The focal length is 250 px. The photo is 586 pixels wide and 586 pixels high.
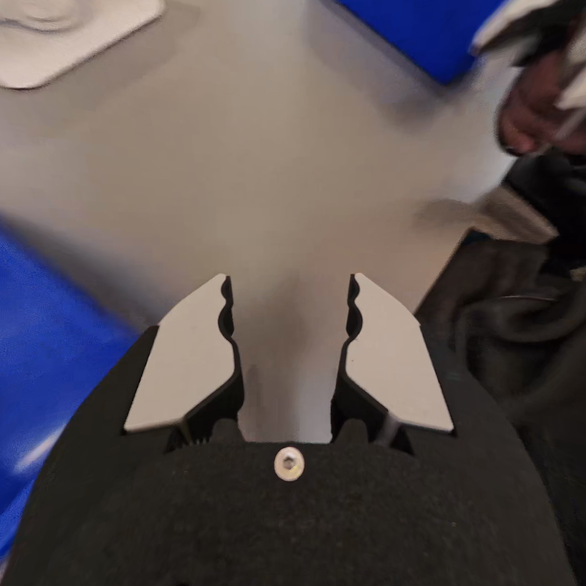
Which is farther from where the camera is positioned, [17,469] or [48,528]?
[17,469]

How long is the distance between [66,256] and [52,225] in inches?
1.49

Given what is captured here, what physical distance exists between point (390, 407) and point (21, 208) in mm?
366

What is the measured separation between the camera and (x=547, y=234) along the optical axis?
423 millimetres

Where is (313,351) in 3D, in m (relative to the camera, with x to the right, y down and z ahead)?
(0.020, 0.057, 0.241)

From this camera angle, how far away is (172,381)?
0.070 meters

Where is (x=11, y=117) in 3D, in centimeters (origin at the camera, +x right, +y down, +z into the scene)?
(-30.8, -19.1, 26.9)

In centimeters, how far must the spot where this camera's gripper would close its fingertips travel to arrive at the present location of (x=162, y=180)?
22.1

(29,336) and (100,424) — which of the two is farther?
(29,336)

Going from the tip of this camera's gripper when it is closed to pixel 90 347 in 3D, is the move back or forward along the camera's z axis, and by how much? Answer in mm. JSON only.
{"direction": "forward", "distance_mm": 76}

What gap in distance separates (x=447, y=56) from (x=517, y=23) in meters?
0.222

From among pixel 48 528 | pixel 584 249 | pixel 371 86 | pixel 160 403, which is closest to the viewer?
pixel 48 528

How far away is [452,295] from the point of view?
32.1 centimetres

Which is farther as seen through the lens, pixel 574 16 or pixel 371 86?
pixel 371 86

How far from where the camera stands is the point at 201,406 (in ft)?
0.208

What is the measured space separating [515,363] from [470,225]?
0.164 meters

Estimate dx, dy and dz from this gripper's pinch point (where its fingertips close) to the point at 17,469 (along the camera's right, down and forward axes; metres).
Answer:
(-0.215, 0.148, 0.050)

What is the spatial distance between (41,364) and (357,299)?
0.899ft

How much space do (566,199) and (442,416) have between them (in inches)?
18.59

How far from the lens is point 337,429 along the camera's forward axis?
225mm

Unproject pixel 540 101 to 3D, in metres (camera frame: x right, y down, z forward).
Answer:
(0.212, -0.164, 0.210)

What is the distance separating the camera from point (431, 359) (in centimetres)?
7.6

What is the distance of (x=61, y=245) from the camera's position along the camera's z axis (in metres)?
0.241

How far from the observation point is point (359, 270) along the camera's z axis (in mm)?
267

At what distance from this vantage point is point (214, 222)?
26.4 centimetres

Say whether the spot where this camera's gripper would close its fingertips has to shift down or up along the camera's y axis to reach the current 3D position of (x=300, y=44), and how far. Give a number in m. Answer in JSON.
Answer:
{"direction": "up", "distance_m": 0.337}

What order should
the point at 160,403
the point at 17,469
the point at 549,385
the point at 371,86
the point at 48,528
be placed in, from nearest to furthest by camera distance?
the point at 48,528 → the point at 160,403 → the point at 17,469 → the point at 549,385 → the point at 371,86
